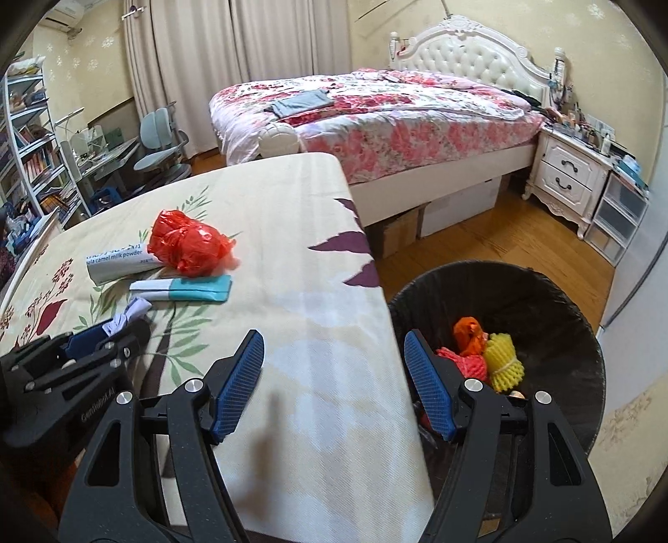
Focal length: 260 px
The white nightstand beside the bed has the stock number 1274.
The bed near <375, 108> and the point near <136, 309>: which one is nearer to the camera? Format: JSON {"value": "point near <136, 309>"}
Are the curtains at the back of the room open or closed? Closed
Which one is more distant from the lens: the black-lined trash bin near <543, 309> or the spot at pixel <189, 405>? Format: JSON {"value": "black-lined trash bin near <543, 309>"}
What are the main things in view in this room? A table with a leaf-patterned cloth, a crumpled red plastic bag, a black-lined bin, a bed with floral bedding, a white nightstand, an office chair, shelves and curtains.
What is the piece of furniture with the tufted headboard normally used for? Sleeping
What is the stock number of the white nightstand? 1274
